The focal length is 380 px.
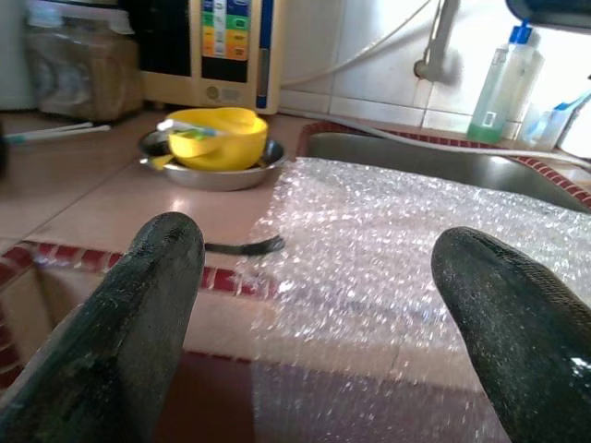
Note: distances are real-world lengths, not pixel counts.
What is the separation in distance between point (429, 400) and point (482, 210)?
170 millimetres

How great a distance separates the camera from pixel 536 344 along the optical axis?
63 millimetres

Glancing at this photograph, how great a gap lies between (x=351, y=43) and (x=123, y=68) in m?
0.404

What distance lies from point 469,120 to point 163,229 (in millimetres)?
783

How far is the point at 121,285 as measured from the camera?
0.067 m

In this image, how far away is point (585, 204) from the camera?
509 mm

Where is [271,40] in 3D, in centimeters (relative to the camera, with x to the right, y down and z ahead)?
(-3.7, -26.5, 54.3)

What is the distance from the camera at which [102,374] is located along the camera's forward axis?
5.4 centimetres

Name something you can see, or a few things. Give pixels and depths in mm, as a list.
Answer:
- yellow bowl [213,141]: 351 mm
- bubble wrap [416,240]: 292 mm

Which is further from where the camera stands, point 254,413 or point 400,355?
point 254,413

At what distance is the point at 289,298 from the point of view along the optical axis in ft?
0.814

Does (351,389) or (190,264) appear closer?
(190,264)

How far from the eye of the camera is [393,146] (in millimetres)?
674

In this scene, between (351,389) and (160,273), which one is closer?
(160,273)

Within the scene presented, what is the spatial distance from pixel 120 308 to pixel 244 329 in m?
0.211

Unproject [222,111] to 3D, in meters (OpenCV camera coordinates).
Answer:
(-0.090, -0.131, 0.445)

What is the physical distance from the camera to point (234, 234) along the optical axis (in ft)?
1.011

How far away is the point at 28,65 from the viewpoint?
47.6cm
